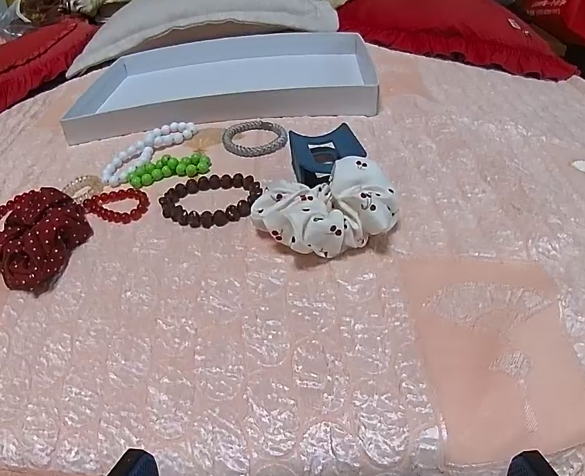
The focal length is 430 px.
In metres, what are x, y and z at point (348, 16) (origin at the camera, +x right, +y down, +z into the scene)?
(0.086, -0.392, 0.672)

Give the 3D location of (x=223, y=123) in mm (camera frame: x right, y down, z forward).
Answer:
(-70, -118, 422)

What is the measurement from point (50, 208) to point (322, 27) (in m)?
0.46

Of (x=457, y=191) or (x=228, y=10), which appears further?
(x=228, y=10)

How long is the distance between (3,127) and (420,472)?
67.4 cm

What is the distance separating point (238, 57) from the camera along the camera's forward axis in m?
0.57

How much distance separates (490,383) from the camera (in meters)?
0.19

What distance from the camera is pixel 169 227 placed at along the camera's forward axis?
30.3 centimetres

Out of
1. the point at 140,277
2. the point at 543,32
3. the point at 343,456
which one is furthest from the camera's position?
the point at 543,32

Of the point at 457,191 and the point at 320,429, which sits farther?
the point at 457,191

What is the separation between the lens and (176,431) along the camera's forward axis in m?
0.19

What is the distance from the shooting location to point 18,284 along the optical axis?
0.849 ft

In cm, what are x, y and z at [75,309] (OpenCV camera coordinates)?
(-14.1, 4.0, 25.0)

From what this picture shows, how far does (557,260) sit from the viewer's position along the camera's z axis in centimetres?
25.9

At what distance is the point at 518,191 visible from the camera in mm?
317

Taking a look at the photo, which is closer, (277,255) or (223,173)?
(277,255)

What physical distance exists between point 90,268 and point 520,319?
0.927ft

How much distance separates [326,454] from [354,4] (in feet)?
2.44

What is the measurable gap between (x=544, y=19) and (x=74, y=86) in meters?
1.23

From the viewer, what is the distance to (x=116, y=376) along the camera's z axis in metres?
0.21

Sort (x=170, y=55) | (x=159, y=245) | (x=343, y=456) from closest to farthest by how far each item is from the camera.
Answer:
(x=343, y=456), (x=159, y=245), (x=170, y=55)

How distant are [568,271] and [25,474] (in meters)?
0.36

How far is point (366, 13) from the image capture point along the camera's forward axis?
2.101ft
